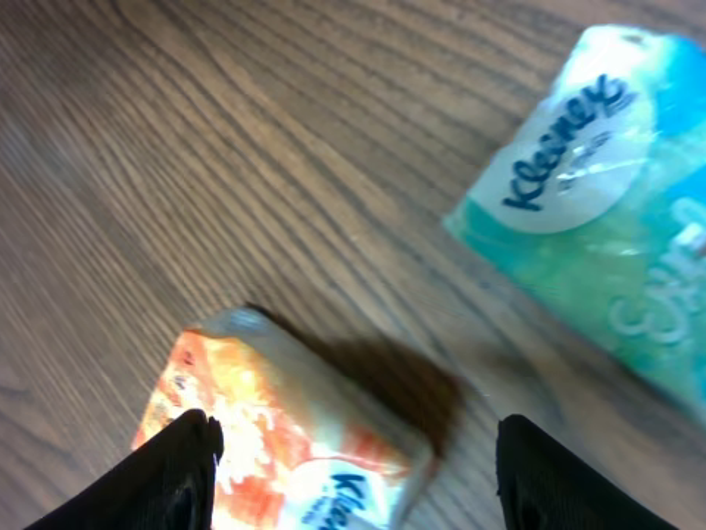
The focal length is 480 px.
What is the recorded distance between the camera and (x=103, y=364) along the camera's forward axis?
0.186 metres

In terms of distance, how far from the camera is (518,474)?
83mm

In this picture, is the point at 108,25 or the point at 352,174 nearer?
the point at 352,174

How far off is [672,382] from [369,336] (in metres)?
0.076

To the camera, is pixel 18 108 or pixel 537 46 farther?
pixel 18 108

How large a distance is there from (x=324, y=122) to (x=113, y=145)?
8.8 cm

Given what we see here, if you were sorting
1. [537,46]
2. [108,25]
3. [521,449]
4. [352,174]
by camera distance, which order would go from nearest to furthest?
[521,449]
[537,46]
[352,174]
[108,25]

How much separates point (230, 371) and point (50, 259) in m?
0.118

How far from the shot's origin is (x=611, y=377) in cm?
11.3

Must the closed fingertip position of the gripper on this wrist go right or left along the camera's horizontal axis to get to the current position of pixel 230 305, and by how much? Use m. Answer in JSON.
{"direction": "left", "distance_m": 0.043}

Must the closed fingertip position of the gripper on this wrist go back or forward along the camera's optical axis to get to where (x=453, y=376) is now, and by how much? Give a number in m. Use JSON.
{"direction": "forward", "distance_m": 0.034}

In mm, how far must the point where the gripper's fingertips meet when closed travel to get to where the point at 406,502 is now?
37

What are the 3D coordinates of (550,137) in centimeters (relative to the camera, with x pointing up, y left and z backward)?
(2.5, -3.8, -9.0)

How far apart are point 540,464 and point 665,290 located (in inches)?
1.51

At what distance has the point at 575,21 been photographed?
11.3cm

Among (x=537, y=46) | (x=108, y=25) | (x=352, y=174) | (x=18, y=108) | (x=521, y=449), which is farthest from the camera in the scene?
(x=18, y=108)

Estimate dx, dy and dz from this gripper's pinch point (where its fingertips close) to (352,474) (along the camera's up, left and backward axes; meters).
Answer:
(-0.015, 0.003, -0.017)

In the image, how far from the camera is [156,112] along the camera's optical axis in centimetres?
17.0

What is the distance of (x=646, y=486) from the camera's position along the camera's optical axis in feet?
0.362

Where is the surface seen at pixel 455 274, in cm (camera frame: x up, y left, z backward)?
(-0.3, -2.8, -12.8)

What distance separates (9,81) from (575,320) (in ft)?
0.774

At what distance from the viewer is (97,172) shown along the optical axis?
0.183m

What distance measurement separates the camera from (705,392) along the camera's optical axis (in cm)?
8.1

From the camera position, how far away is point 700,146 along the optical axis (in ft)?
0.265

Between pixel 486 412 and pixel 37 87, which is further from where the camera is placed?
pixel 37 87

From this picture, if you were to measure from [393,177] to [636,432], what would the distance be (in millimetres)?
88

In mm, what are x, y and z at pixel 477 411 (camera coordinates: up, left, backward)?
(-39, -33, -127)
